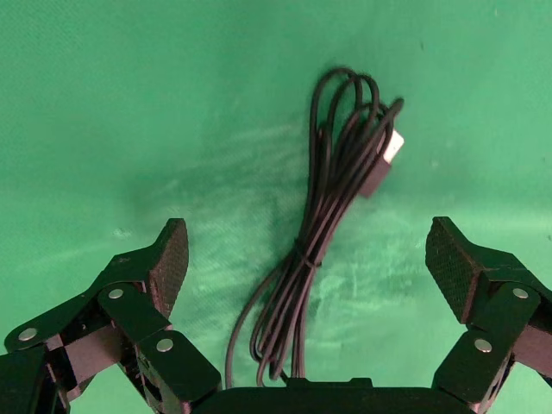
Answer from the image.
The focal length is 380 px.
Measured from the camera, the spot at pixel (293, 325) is 16.3 centimetres away.
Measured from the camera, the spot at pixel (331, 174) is 15.0 centimetres away.
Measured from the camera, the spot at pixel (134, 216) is 14.9 centimetres away.
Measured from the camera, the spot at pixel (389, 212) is 16.0 centimetres away.
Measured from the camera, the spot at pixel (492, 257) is 11.5 centimetres away.
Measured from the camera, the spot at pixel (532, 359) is 9.6 centimetres away.
